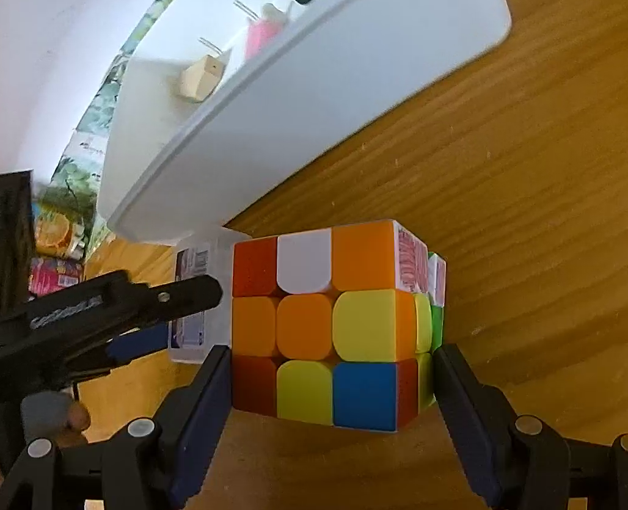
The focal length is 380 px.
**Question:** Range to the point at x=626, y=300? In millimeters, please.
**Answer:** 107

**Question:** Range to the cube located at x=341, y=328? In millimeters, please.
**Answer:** 99

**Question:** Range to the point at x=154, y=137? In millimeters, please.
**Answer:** 335

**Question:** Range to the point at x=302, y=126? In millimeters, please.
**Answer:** 198

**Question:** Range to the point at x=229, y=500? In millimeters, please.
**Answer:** 223

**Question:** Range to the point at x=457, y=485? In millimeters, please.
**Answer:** 135

